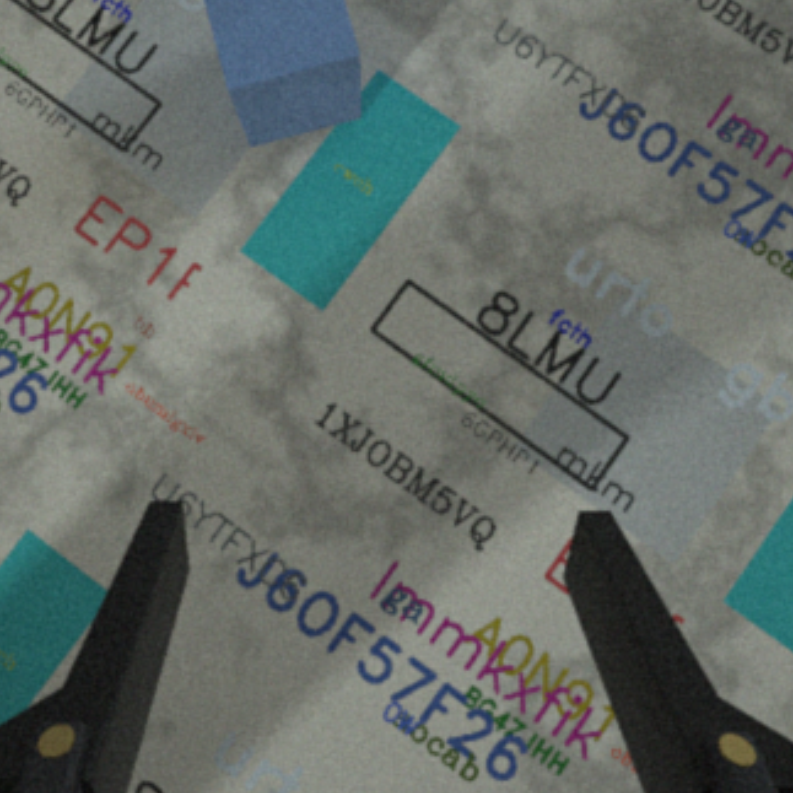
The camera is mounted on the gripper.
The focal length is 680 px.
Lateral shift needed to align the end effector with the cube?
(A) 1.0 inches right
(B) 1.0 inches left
B
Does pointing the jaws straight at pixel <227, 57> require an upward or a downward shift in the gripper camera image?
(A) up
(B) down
A
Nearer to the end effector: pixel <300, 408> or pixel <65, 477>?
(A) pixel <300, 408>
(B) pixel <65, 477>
A
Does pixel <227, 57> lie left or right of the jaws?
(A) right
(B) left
B
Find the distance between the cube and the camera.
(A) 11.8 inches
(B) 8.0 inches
B
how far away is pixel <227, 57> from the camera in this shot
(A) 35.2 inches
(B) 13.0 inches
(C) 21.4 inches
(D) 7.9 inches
D
